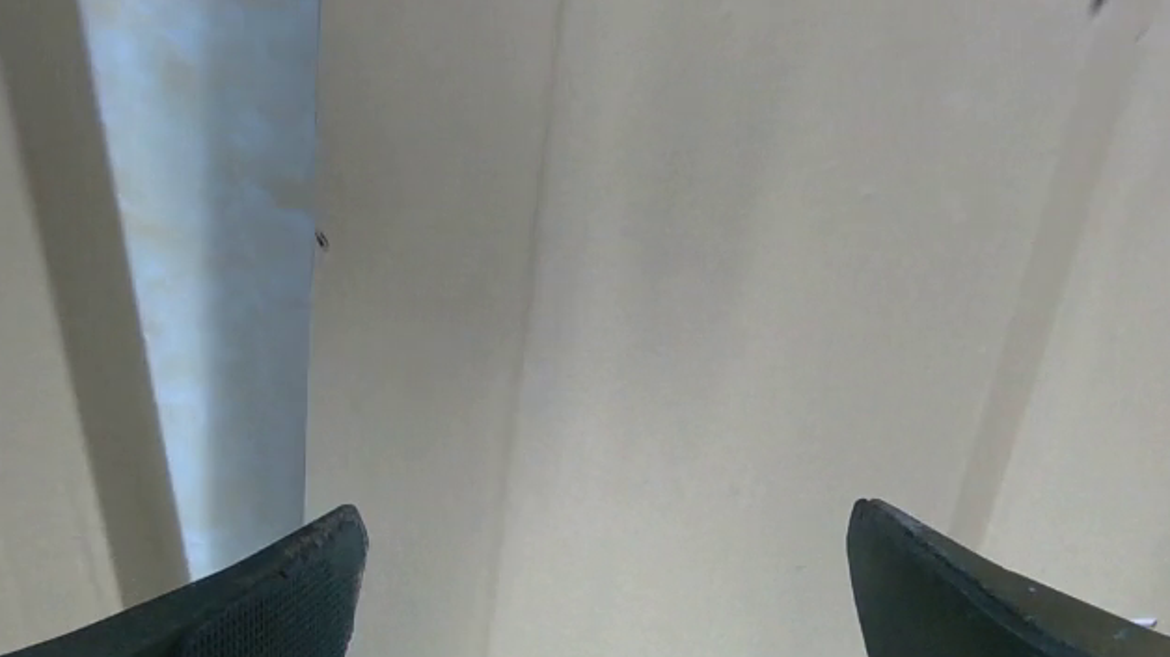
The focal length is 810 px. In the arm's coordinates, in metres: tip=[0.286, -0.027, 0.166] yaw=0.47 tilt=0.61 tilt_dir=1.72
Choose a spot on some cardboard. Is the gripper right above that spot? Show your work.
Cardboard: at (803, 241)
Where the gripper would land: (522, 350)
Gap right in the picture ≈ 0.106 m
Gap up in the picture ≈ 0.037 m
Picture right, in the arm's axes = (cos(yaw), sin(yaw)) = (cos(0.47), sin(0.47)) = (0.892, 0.453)
Picture up, in the arm's axes = (-sin(yaw), cos(yaw)) = (-0.453, 0.892)
Move = gap right × picture right + gap up × picture up = 0.106 × (0.892, 0.453) + 0.037 × (-0.453, 0.892) = (0.078, 0.081) m
Goal = tip + move = (0.286, -0.027) + (0.078, 0.081) = (0.364, 0.054) m
Distance to move = √(0.078² + 0.081²) = 0.112 m
Lined up (within 0.02 m)? 0.112 ≥ 0.02, so no
